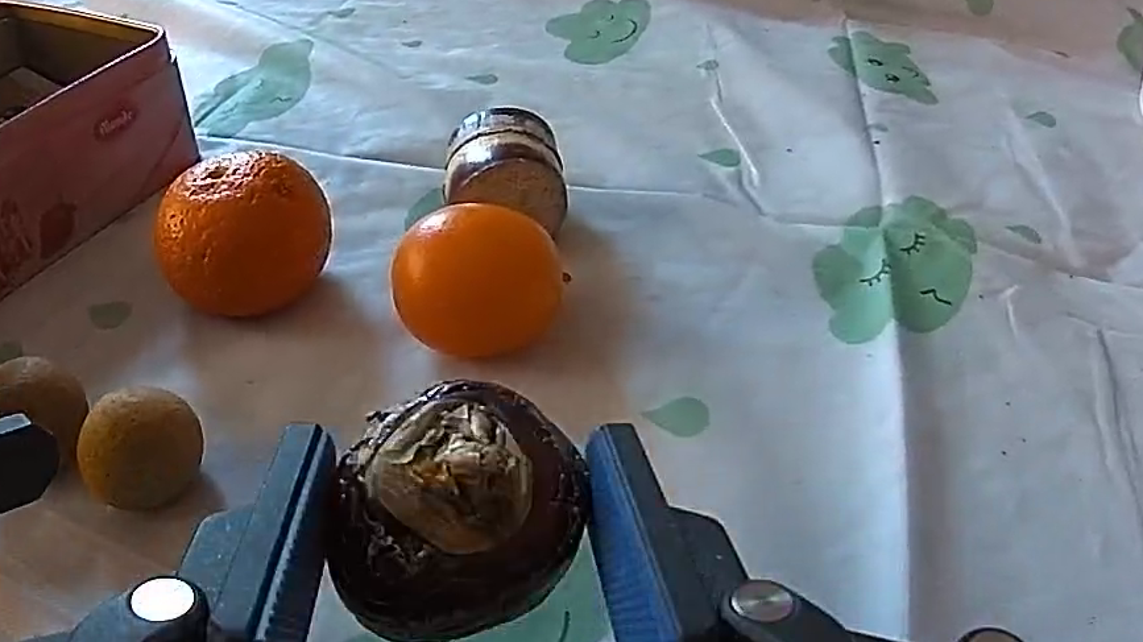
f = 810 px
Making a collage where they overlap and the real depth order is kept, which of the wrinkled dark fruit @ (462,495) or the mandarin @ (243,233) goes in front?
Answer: The wrinkled dark fruit
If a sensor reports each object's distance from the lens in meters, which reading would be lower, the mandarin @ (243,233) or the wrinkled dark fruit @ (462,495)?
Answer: The wrinkled dark fruit
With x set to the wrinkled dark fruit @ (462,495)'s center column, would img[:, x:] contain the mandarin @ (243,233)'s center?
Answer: No
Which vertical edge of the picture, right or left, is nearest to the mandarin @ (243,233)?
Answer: Left
